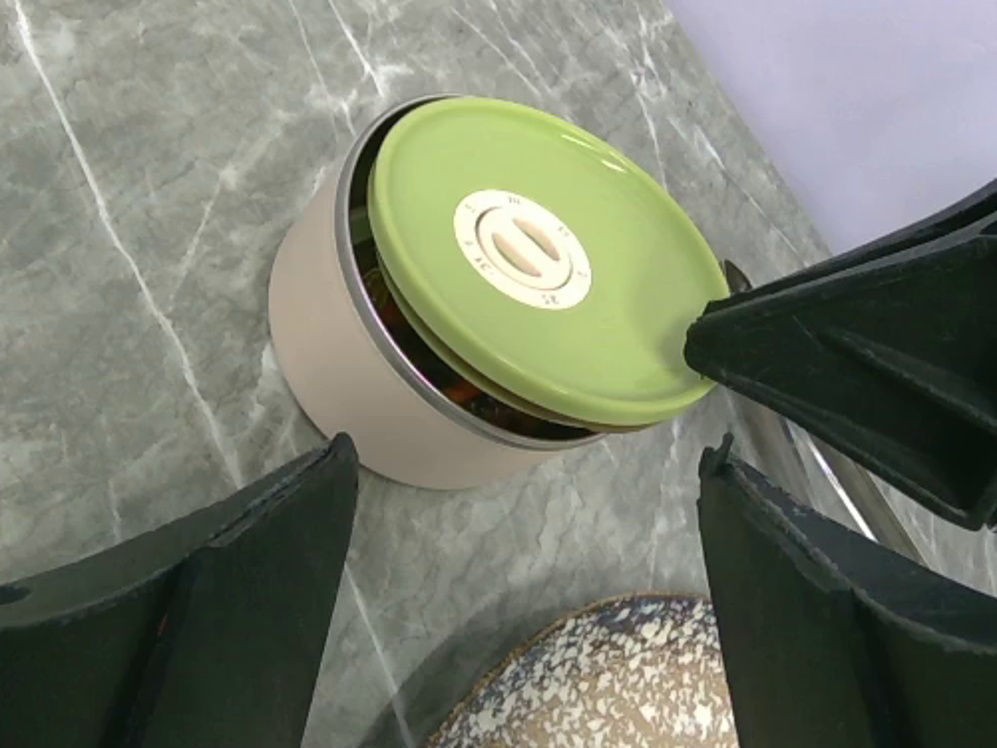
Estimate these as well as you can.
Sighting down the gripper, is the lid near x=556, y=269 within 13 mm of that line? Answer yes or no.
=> No.
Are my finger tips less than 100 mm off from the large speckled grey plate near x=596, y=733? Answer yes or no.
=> No.
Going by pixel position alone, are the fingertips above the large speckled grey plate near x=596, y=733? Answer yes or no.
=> Yes.
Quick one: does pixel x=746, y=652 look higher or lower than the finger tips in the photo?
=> Lower.
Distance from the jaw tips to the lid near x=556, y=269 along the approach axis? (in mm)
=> About 79 mm.
